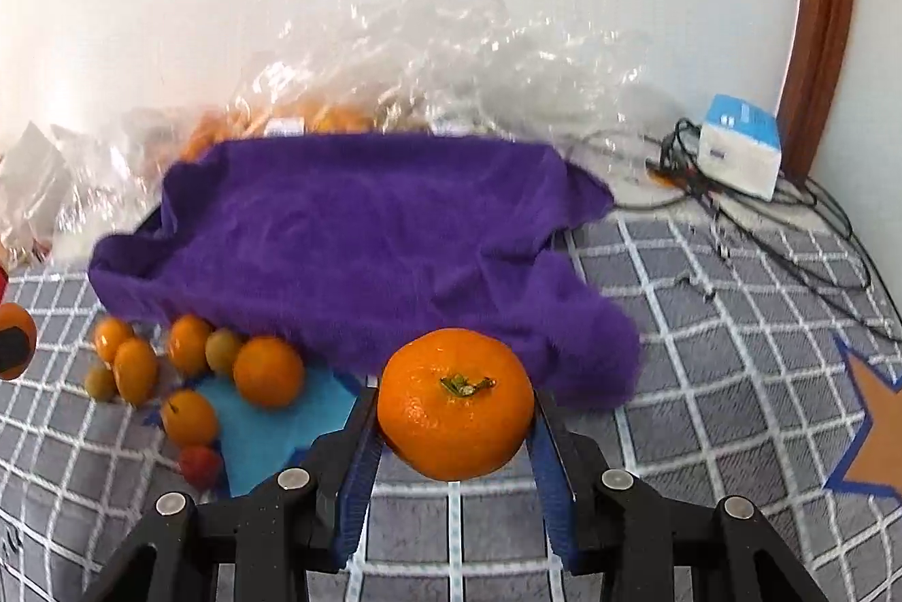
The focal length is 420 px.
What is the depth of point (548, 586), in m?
0.142
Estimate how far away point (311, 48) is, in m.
0.379
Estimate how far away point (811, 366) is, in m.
0.199
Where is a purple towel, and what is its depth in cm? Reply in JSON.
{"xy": [365, 252], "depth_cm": 28.4}
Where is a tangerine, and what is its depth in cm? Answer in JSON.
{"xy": [456, 403], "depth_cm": 9.5}
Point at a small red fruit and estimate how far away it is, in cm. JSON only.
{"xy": [200, 466], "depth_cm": 16.6}
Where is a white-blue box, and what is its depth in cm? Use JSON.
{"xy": [739, 145], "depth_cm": 31.7}
